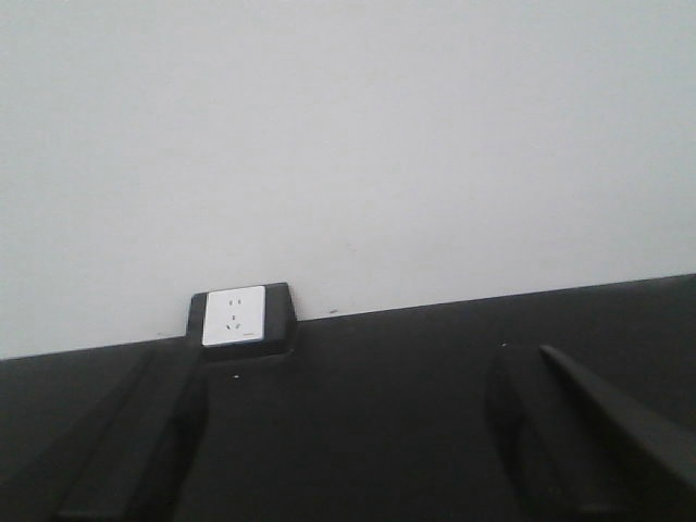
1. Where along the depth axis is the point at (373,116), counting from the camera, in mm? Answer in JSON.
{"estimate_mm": 706}
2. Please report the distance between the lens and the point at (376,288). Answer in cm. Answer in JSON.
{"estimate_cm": 79.8}
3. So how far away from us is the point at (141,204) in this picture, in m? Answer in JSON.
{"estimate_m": 0.761}
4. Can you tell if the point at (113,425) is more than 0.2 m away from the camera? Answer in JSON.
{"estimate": false}
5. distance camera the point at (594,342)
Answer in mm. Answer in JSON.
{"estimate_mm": 649}
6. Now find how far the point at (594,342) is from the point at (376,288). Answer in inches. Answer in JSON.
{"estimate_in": 11.7}
